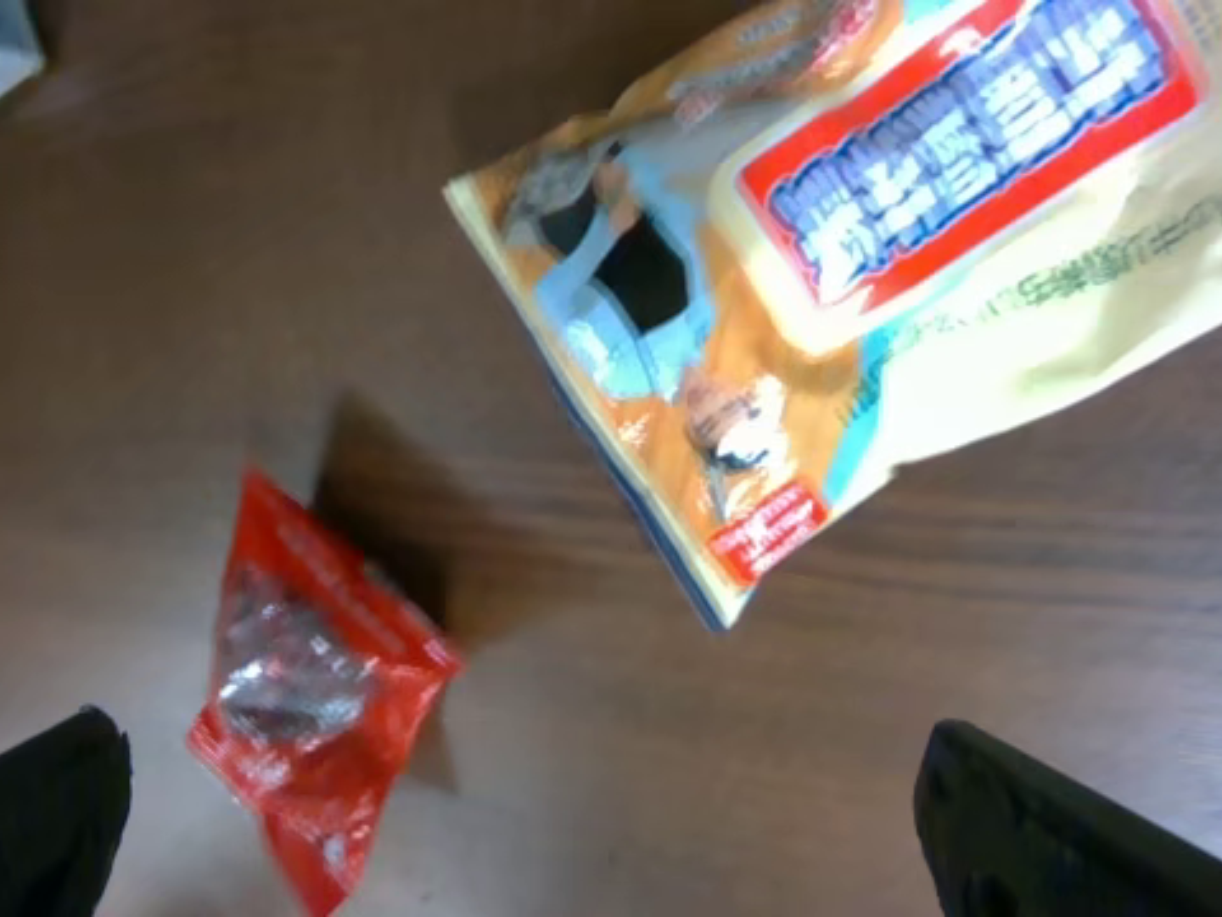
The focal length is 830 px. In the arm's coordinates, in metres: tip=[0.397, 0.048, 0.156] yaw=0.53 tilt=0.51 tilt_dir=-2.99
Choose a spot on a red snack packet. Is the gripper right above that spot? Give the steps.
Red snack packet: at (337, 663)
Where the gripper would land: (739, 507)
Gap right in the picture ~ -0.134 m
Gap up in the picture ~ -0.080 m
Picture right, in the arm's axes = (cos(yaw), sin(yaw)) = (cos(0.53), sin(0.53)) = (0.863, 0.506)
Picture up, in the arm's axes = (-sin(yaw), cos(yaw)) = (-0.506, 0.863)
Move = gap right * picture right + gap up * picture up = -0.134 * (0.863, 0.506) + (-0.080) * (-0.506, 0.863) = (-0.075, -0.137) m
Goal = tip + move = (0.397, 0.048) + (-0.075, -0.137) = (0.322, -0.089) m
Distance to move = sqrt((-0.075)**2 + (-0.137)**2) = 0.156 m
Lined up (within 0.02 m)? 0.156 >= 0.02, so no
